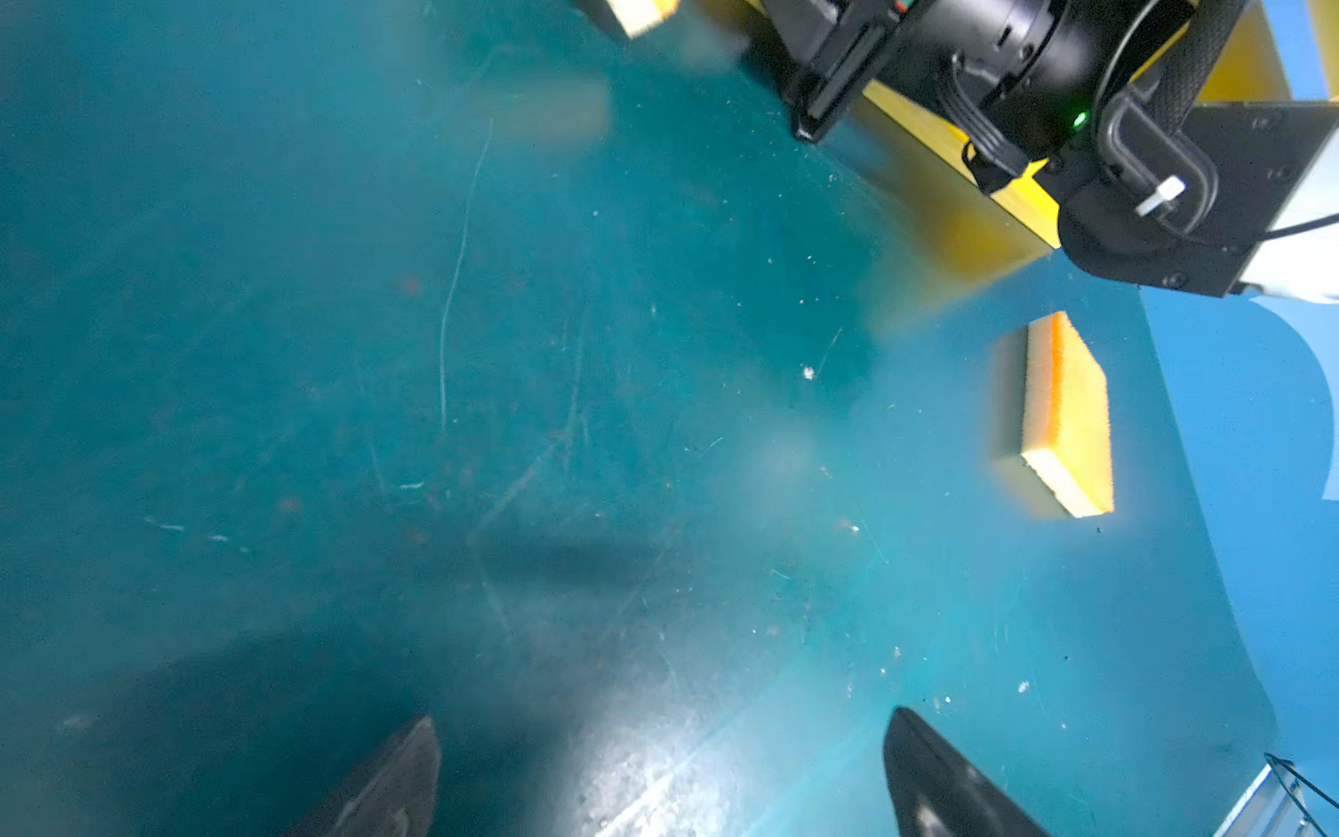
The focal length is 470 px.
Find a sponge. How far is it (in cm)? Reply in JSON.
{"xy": [1067, 420], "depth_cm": 28.2}
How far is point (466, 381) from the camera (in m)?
0.119
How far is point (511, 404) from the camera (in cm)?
12.3
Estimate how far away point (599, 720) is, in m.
0.119
